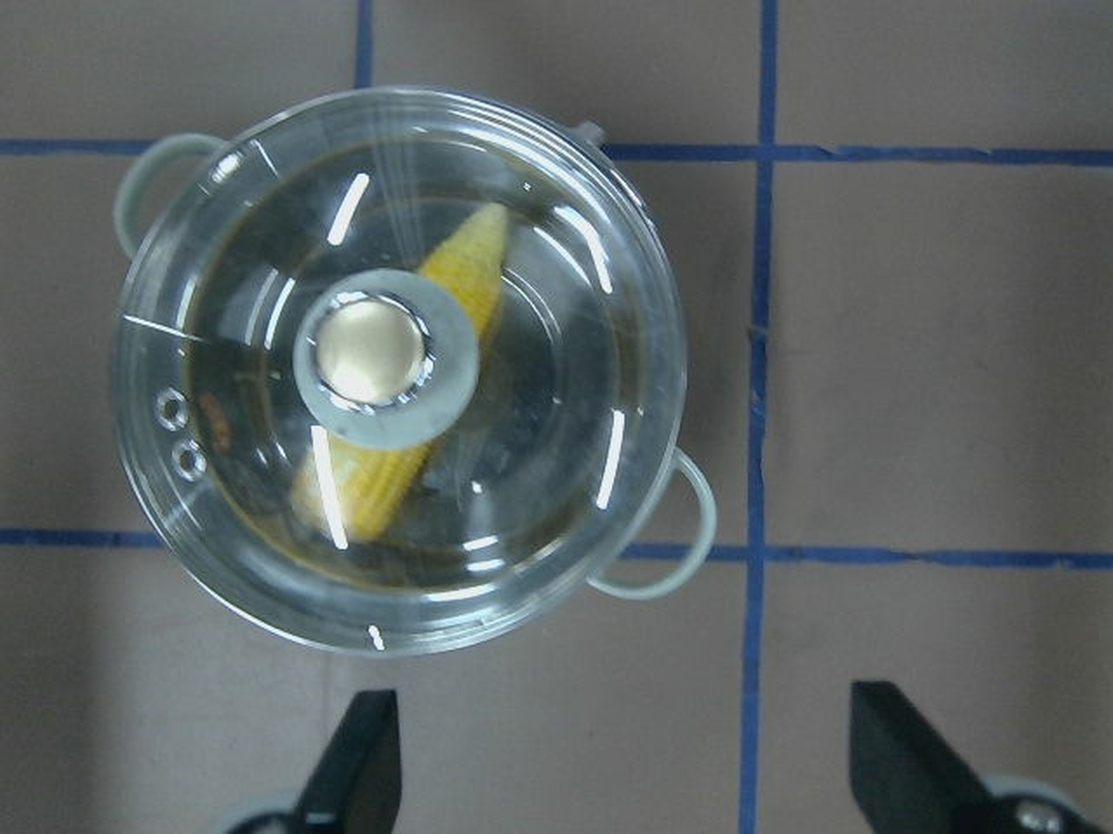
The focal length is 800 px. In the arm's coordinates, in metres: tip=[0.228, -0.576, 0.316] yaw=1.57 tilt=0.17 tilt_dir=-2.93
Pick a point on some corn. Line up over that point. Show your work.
Corn: at (373, 478)
Going straight down, the gripper lands at: (606, 581)
Offset right in the picture ≈ -0.111 m
Offset up in the picture ≈ 0.048 m
Picture right, in the arm's axes = (cos(yaw), sin(yaw)) = (cos(1.57), sin(1.57)) = (0.001, 1.000)
Picture up, in the arm's axes = (-sin(yaw), cos(yaw)) = (-1.000, 0.001)
Move = offset right · picture right + offset up · picture up = -0.111 · (0.001, 1.000) + 0.048 · (-1.000, 0.001) = (-0.048, -0.111) m
New position = tip + move = (0.228, -0.576) + (-0.048, -0.111) = (0.180, -0.687) m
Distance to move = √((-0.048)² + (-0.111)²) = 0.121 m
Already lined up (within 0.02 m)? 0.121 ≥ 0.02, so no
